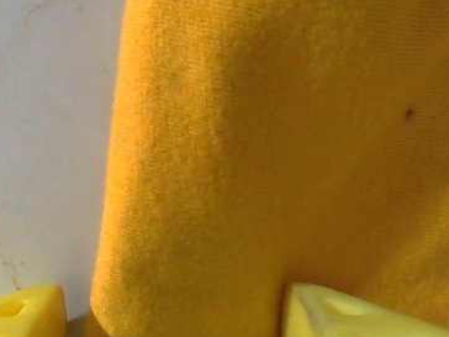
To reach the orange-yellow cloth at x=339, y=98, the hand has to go right.
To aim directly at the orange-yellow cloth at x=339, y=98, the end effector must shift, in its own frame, up.
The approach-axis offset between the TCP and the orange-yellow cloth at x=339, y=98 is 0.8 cm.
